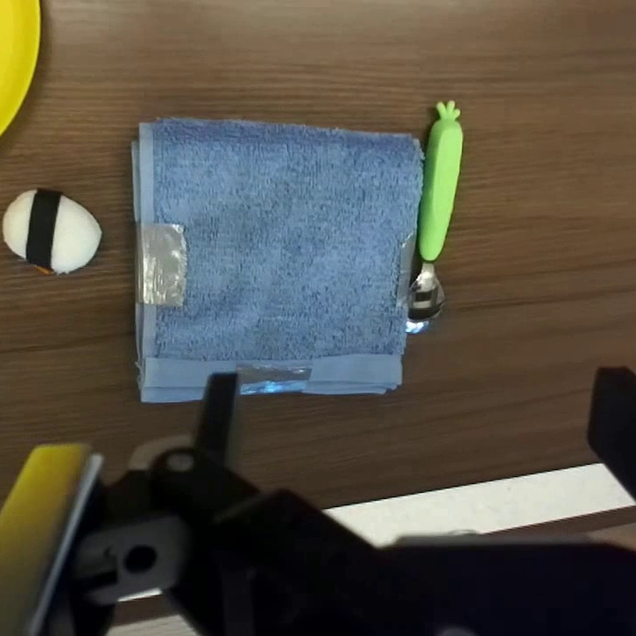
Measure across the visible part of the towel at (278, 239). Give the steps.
True size ≈ 16.2 cm
Edge pixels: (278, 124), (278, 391)
Size in pixels = 391 - 124 = 267 px
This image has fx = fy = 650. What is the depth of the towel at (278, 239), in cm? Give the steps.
Depth = focal length × true size / size in pixels = 650 × 16.2 / 267 = 39.4 cm
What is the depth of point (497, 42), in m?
0.398
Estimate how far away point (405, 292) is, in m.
0.408
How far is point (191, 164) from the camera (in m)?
0.357
